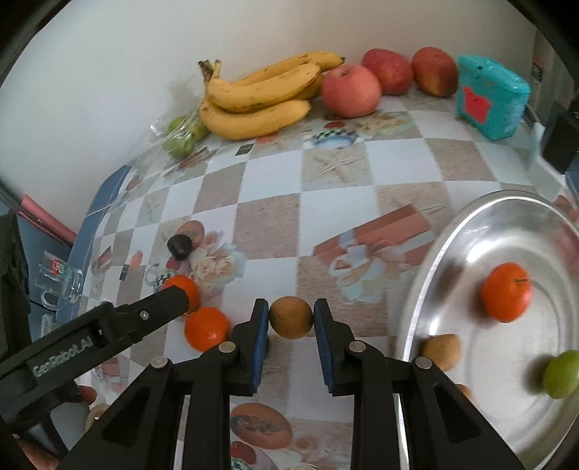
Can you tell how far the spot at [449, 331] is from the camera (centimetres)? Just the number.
11.1

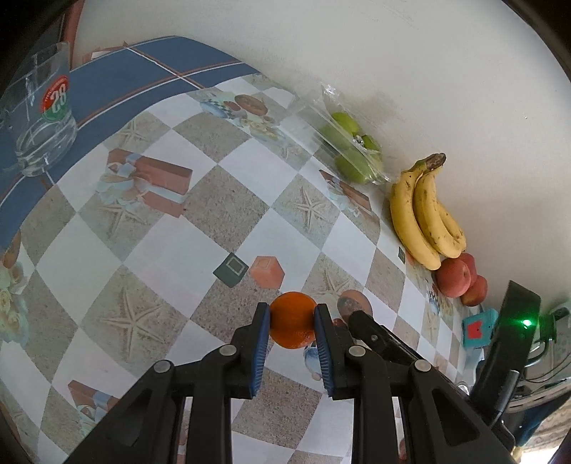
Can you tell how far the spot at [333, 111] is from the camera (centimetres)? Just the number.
30.6

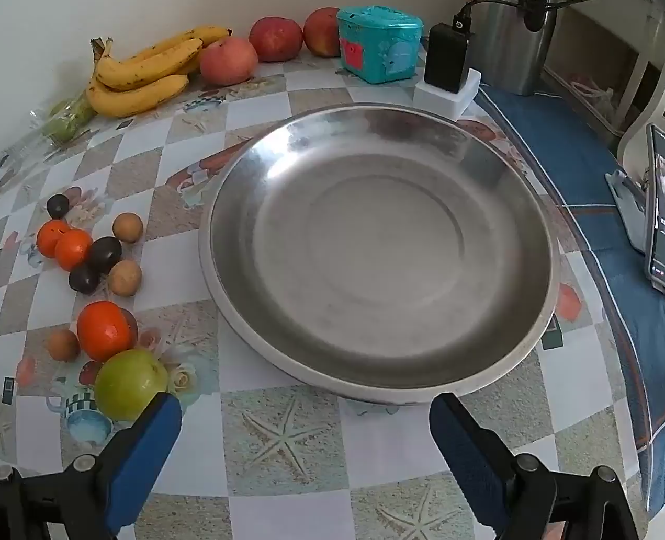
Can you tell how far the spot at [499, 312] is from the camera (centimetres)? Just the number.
18.4

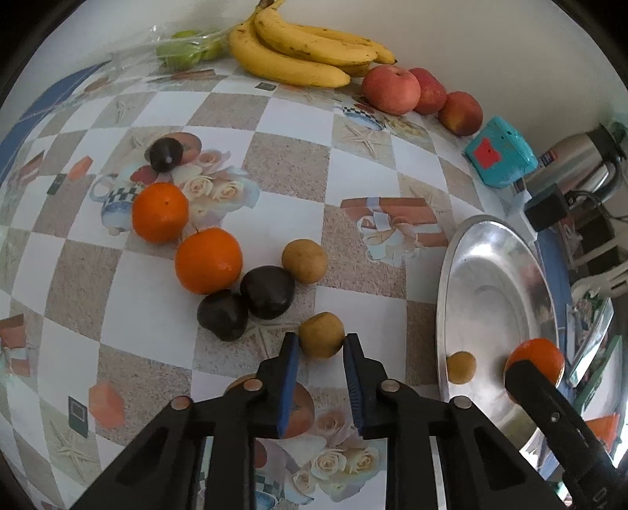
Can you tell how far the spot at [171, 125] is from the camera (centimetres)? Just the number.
15.7

